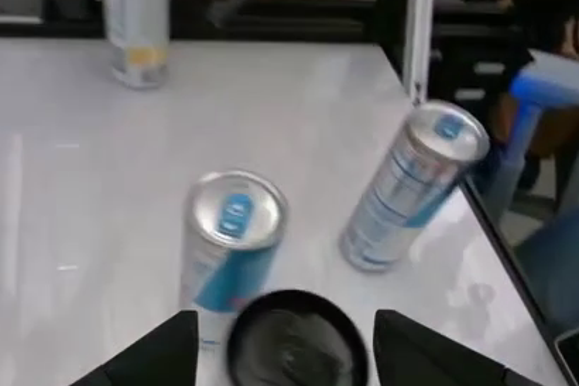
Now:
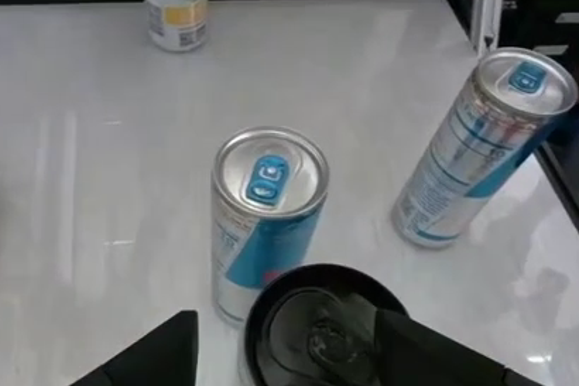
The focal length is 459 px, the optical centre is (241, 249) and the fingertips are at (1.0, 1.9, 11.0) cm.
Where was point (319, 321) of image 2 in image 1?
[286, 338]
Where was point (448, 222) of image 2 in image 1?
[389, 249]
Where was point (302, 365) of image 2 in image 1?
[275, 375]
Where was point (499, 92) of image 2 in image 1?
[426, 139]
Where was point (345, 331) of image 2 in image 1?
[307, 346]
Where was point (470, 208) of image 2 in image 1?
[408, 236]
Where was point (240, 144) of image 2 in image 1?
[210, 184]
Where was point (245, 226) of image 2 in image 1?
[214, 257]
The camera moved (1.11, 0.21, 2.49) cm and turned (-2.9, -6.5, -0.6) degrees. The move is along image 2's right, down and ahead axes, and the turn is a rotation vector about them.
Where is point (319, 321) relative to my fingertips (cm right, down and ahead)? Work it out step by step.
In image 1: (286, 338)
Lens distortion: small
With the camera's turn undone = (286, 338) rotated by (2.9, 6.5, 0.6) degrees = (338, 316)
Shift in x = 338 - 319 = 19 px
Pixels from centre = 338 - 241 = 97 px
Depth = (focal length * move right - pixels from centre * move ahead) / shift = (459 * 1.11 - 97 * 2.49) / 19 = (509.49 - 241.53) / 19 = 267.96 / 19 = 14.1 cm
Right of the camera = (x - centre x) * depth / focal length = (319 - 241) * 14.1 / 459 = 2.4 cm
Down from the camera = (y - centre y) * depth / focal length = (321 - 249) * 14.1 / 459 = 2.2 cm
Offset = (right, down, depth) - fingertips = (2.4, 2.2, 14.1) - (1.0, 1.9, 11.0) = (1.4, 0.3, 3.1) cm
Would the fingertips close on that exact spot? no
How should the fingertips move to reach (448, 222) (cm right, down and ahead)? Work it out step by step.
In image 1: (389, 249)
Lens distortion: small
With the camera's turn undone = (389, 249) rotated by (2.9, 6.5, 0.6) degrees = (449, 227)
Shift in y = 227 - 222 = 5 px, too small to triangulate
Depth: about 31.1 cm
Right of the camera = (x - centre x) * depth / focal length = (448 - 241) * 31.1 / 459 = 14.0 cm
Down from the camera = (y - centre y) * depth / focal length = (222 - 249) * 31.1 / 459 = -1.8 cm
Offset = (right, down, depth) - fingertips = (14.0, -1.8, 31.1) - (1.0, 1.9, 11.0) = (13.0, -3.7, 20.1) cm
Would the fingertips close on that exact spot? no
